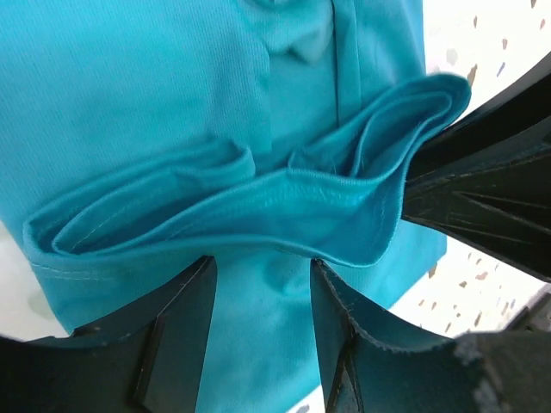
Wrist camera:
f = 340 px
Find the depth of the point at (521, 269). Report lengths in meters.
0.141 m, roughly.

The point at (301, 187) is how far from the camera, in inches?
That's 5.9 in.

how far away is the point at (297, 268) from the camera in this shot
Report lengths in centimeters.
Roughly 17.8 cm from the viewpoint.

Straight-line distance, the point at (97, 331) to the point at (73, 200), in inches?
Approximately 2.7 in.

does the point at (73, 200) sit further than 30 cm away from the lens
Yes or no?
No

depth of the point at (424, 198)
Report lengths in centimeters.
I'd estimate 15.3 cm.

